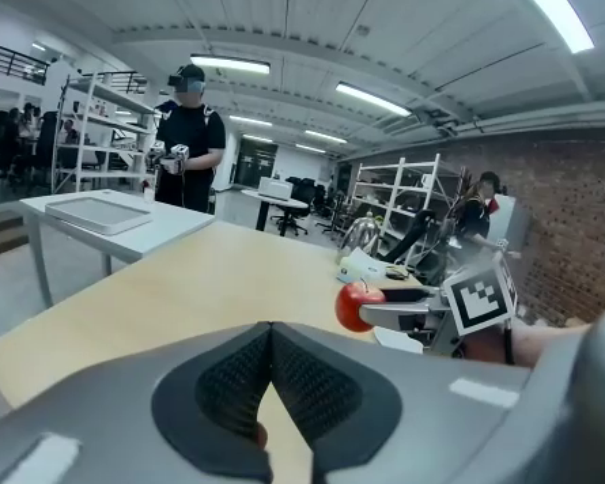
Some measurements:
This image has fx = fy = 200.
Let me know the depth of pixel column 246, row 114. Roughly is fine.
Approximately 4.5 meters.

What is the distance between the camera and the headset at column 181, row 78? Roughly is fine.
Approximately 0.9 meters.

Pixel column 355, row 192 and pixel column 267, row 87: which of them is farther from the lens?
Pixel column 355, row 192.

Between pixel column 263, row 148 and pixel column 159, row 267, which is further from where the shot was taken?
Pixel column 263, row 148.

Guess how far pixel column 405, row 245 is from the lens. Roughly is fine.
Approximately 1.5 meters.

Say the depth of pixel column 408, row 242. Roughly is fine.
Approximately 1.5 meters.

